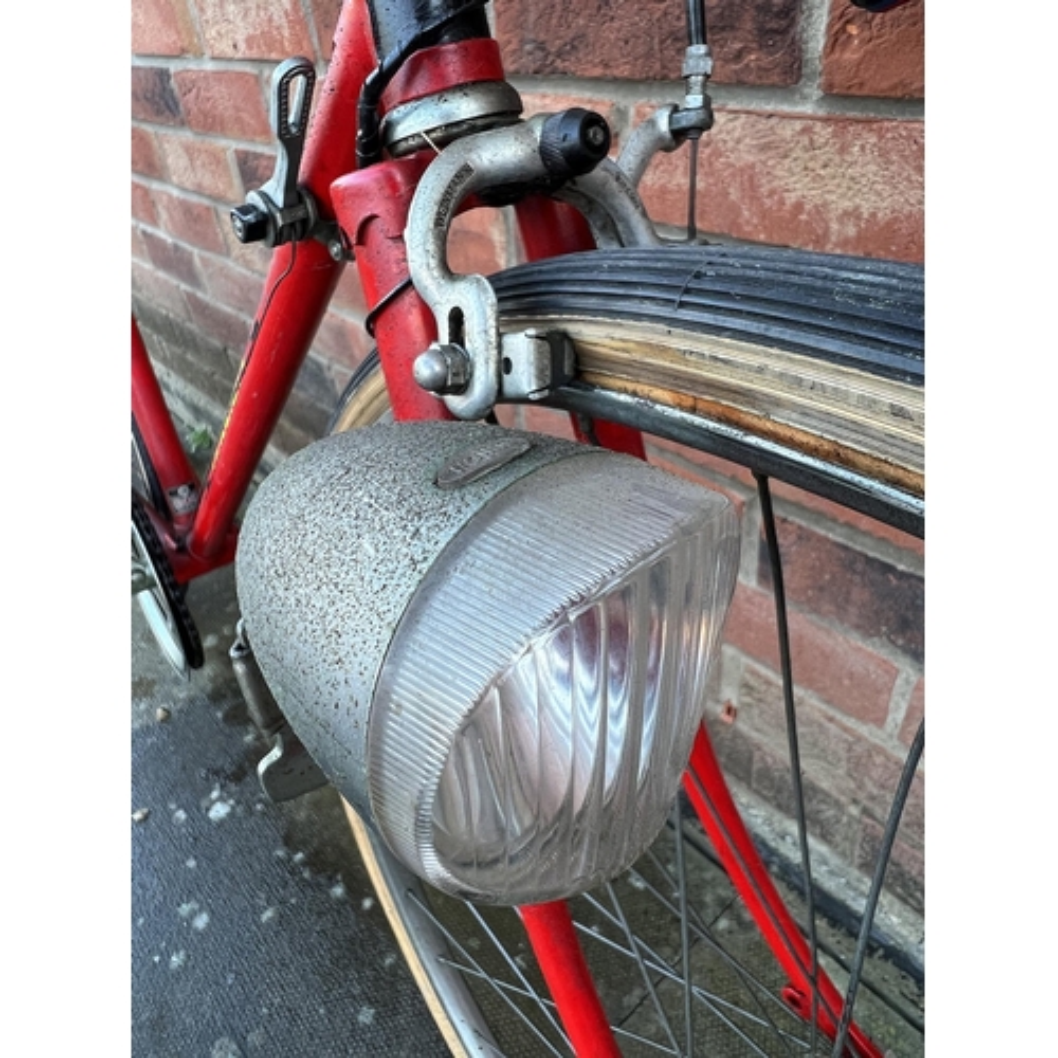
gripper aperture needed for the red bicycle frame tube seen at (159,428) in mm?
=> About 23 millimetres.
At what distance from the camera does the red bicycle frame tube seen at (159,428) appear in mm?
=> 948 millimetres.
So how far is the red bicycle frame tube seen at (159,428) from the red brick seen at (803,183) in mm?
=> Around 518 millimetres, point to point.
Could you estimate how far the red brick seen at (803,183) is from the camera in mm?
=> It's 614 millimetres away.
